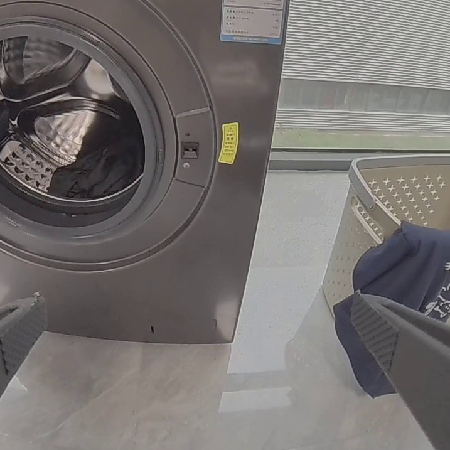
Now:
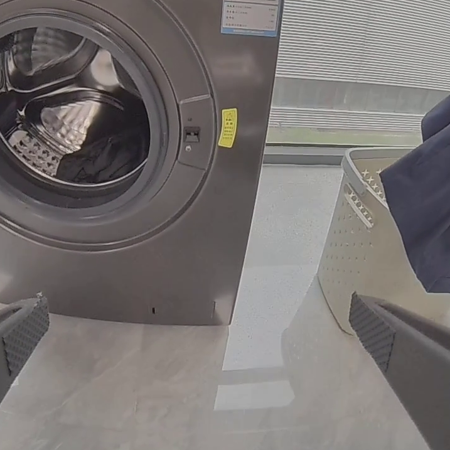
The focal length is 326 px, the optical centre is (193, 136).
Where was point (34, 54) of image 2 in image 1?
[27, 62]
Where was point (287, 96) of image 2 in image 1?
[287, 98]
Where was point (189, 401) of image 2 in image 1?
[190, 423]
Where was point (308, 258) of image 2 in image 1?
[313, 269]
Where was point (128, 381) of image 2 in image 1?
[127, 402]
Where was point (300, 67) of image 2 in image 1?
[300, 70]
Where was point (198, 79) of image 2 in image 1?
[196, 90]
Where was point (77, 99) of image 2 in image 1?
[71, 108]
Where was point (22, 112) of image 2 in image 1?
[15, 122]
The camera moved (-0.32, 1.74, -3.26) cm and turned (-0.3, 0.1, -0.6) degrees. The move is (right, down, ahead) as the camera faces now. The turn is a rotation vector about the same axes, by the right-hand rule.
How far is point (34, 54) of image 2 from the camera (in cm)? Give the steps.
Same point in image 1: (27, 62)
Lens distortion: too large to triangulate
Estimated depth ≈ 68.5 cm
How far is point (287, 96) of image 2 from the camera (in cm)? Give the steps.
Same point in image 1: (287, 98)
Lens distortion: small
Corrected for the turn = (287, 98) rotated by (0.3, -0.1, 0.6) degrees = (287, 97)
Parallax in y = 97 - 96 = 1 px, too small to triangulate
Estimated depth ≈ 124.7 cm
